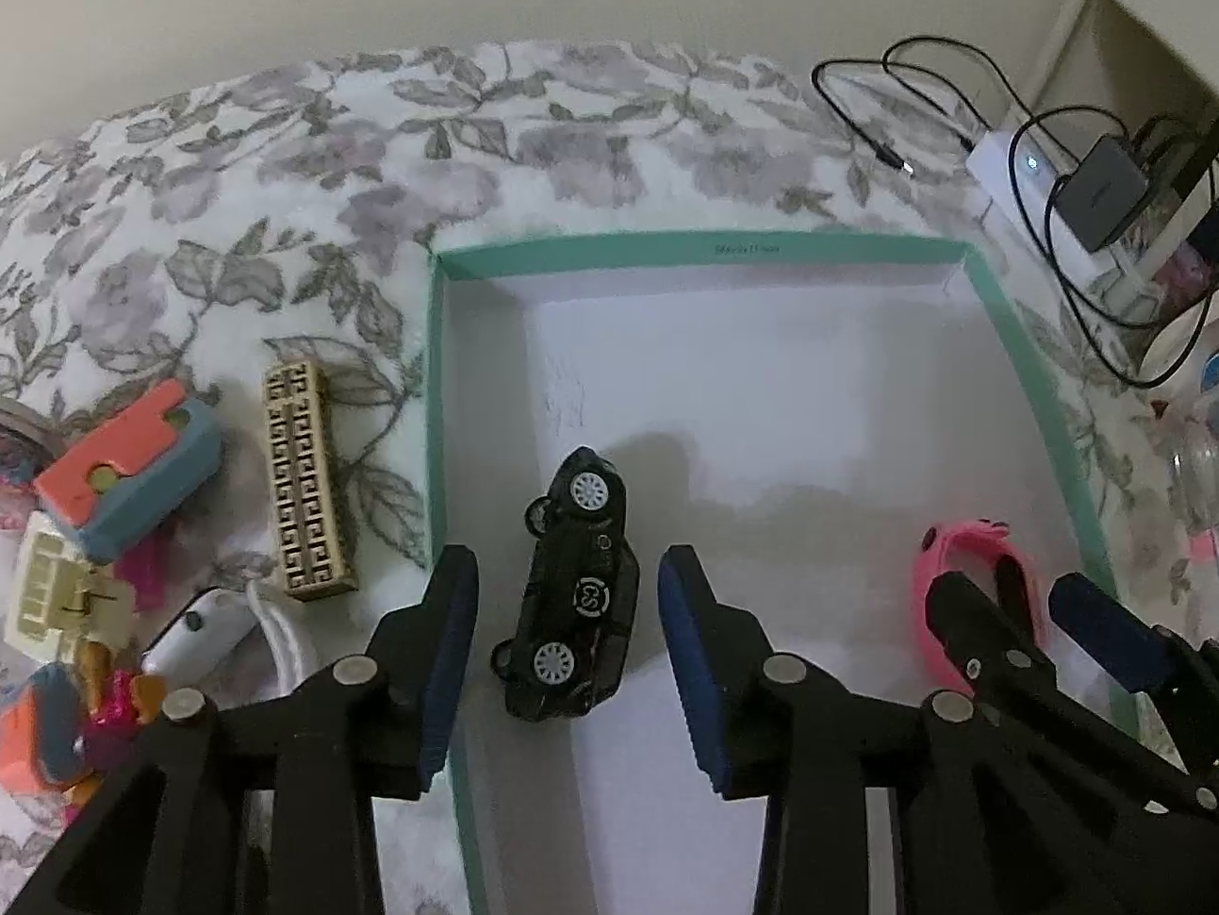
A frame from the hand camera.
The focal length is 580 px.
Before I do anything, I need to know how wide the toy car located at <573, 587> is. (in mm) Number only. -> 29
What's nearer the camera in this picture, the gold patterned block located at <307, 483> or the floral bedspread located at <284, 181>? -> gold patterned block
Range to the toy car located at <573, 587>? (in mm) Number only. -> 138
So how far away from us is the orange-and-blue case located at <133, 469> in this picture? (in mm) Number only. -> 148
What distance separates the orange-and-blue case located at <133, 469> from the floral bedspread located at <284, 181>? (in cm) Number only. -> 17.3
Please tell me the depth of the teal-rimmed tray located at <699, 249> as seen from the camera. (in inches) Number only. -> 8.1
